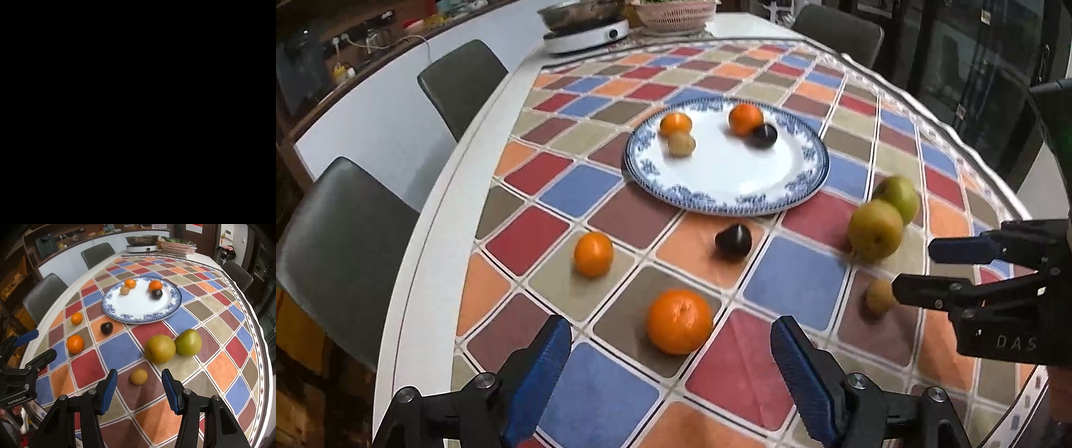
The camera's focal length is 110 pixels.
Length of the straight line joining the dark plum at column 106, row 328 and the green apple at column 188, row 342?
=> 156 mm
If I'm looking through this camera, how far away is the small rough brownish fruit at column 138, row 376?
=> 155 mm
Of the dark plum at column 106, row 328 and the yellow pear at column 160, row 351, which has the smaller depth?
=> the yellow pear
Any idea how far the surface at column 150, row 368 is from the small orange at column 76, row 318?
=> 217 mm
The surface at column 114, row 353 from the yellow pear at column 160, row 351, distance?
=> 93 mm
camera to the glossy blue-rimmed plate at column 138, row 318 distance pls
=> 225 mm
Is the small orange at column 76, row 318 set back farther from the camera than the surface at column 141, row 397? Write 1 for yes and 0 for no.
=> 1
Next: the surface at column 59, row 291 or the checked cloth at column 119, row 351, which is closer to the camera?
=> the checked cloth at column 119, row 351
